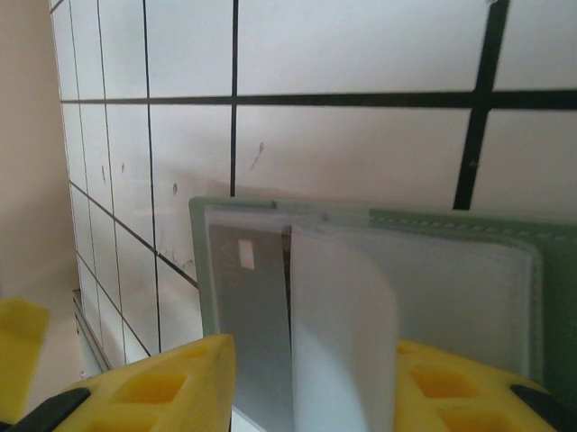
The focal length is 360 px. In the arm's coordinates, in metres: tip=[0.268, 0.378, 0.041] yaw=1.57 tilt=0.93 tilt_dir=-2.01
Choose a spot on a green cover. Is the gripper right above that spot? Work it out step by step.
Green cover: at (554, 238)
Spot straight below the gripper: (333, 335)
Offset right in the image ≈ 0.048 m
Offset up in the image ≈ 0.032 m
Image right, in the arm's axes = (cos(yaw), sin(yaw)) = (cos(1.57), sin(1.57)) = (0.001, 1.000)
Image up, in the arm's axes = (-sin(yaw), cos(yaw)) = (-1.000, 0.001)
Move = offset right × image right + offset up × image up = 0.048 × (0.001, 1.000) + 0.032 × (-1.000, 0.001) = (-0.032, 0.048) m
Goal = tip + move = (0.268, 0.378) + (-0.032, 0.048) = (0.236, 0.426) m
Distance to move = √((-0.032)² + 0.048²) = 0.058 m
Lined up (within 0.02 m)? 0.058 ≥ 0.02, so no
